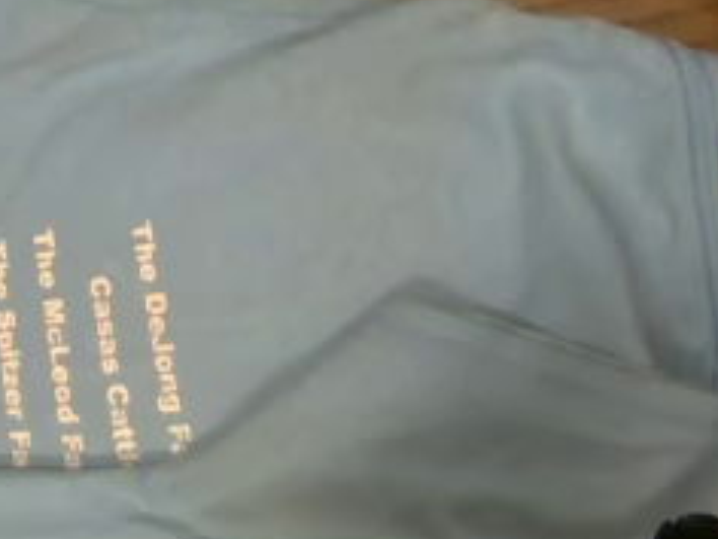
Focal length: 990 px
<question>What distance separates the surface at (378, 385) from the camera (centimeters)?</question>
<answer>Roughly 35.0 centimeters.</answer>
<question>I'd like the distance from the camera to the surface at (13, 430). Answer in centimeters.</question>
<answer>Roughly 36.3 centimeters.</answer>
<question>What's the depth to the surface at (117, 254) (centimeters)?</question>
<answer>Roughly 35.9 centimeters.</answer>
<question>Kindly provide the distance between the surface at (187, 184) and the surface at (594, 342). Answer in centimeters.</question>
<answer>Roughly 15.1 centimeters.</answer>
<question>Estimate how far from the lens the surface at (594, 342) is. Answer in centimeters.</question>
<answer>Roughly 34.3 centimeters.</answer>
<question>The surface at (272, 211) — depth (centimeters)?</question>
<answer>Roughly 35.4 centimeters.</answer>
